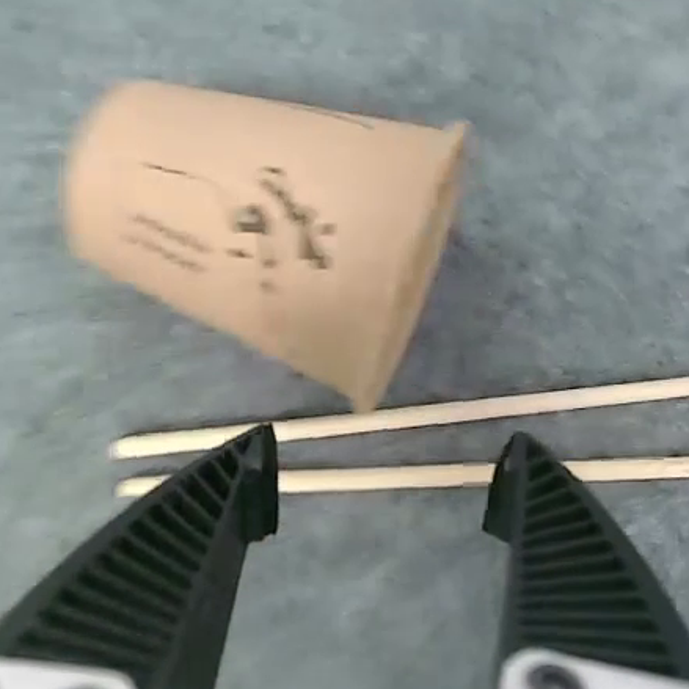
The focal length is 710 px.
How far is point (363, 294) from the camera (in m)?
0.156
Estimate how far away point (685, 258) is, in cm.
22.2
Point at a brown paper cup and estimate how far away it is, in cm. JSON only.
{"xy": [267, 233], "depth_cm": 16.4}
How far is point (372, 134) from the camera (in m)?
0.166
